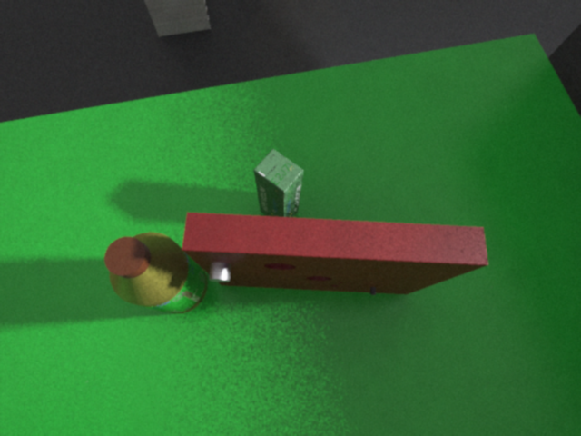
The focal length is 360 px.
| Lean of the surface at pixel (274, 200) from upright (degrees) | 0 |
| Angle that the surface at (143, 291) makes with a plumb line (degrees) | 32 |
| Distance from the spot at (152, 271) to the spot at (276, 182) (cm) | 13 |
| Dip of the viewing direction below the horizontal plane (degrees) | 71 |
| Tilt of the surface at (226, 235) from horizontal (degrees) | 0 |
